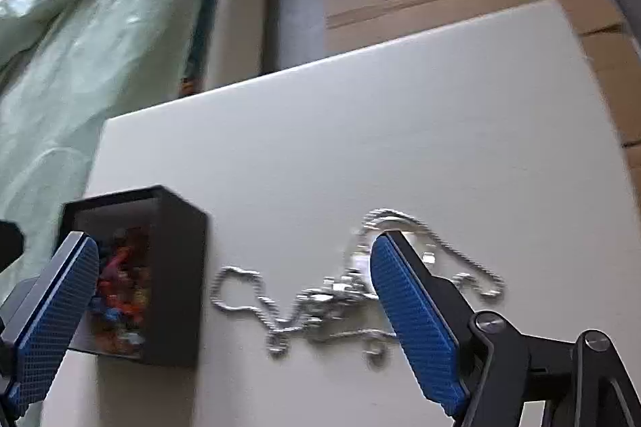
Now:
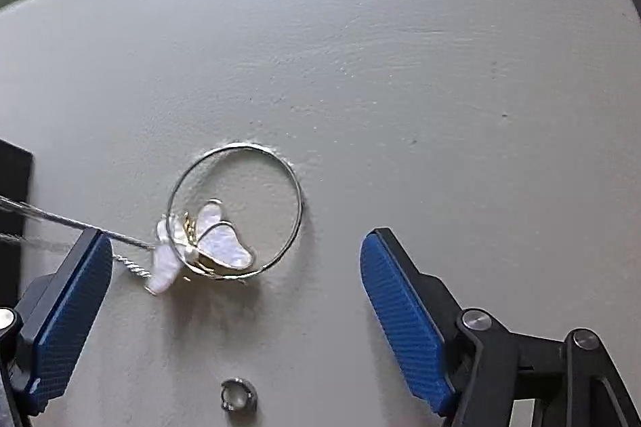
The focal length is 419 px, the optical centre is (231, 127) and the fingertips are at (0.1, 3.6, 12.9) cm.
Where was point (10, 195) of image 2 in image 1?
[196, 245]
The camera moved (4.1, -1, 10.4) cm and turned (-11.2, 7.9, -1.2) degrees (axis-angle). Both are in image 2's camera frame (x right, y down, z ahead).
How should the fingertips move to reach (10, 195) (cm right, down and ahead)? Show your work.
In image 1: (196, 245)
Lens distortion: too large to triangulate
Estimated depth ≈ 17.7 cm
Right of the camera ≈ -10.5 cm
Down from the camera ≈ 3.2 cm
From the fingertips = (right, down, depth) − fingertips = (-10.5, 3.2, 17.7) − (0.1, 3.6, 12.9) = (-10.6, -0.4, 4.8) cm
Is that point where the fingertips would close? no
